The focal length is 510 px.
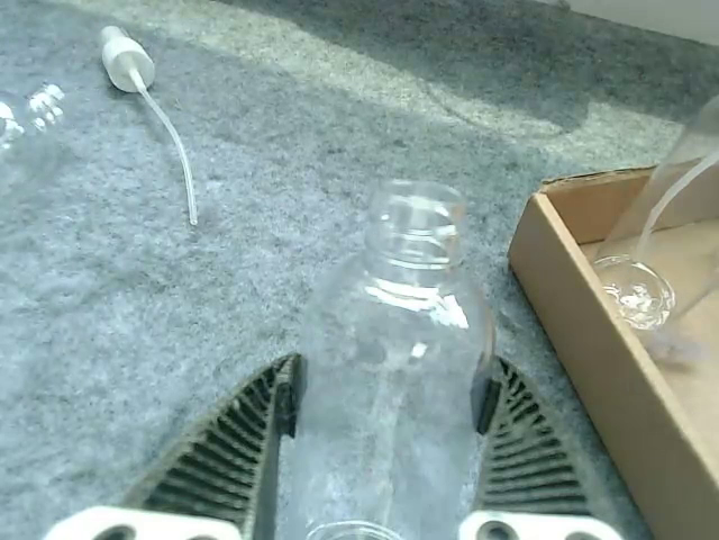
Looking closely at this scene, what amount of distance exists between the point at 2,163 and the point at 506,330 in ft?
0.782

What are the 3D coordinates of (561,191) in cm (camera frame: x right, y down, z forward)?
(7.4, -3.1, 19.8)

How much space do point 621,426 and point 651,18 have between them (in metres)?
0.304

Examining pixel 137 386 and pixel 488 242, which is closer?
pixel 137 386

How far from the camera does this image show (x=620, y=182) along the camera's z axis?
0.204m

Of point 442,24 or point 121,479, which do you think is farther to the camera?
point 442,24

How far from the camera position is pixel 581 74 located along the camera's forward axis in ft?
1.023

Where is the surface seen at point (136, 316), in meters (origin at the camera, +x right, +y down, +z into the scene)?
(-0.090, 0.017, 0.194)

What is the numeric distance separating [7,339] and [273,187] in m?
0.121

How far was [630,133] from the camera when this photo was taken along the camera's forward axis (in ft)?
0.931

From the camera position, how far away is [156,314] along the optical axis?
7.70 inches

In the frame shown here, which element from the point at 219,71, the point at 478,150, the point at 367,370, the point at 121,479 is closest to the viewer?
the point at 367,370

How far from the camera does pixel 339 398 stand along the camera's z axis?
126 mm

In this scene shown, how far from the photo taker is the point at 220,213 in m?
0.228

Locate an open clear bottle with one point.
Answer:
(398, 326)

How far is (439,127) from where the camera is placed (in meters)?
0.274

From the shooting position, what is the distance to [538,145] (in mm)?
272

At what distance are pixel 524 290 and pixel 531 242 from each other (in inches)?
0.97
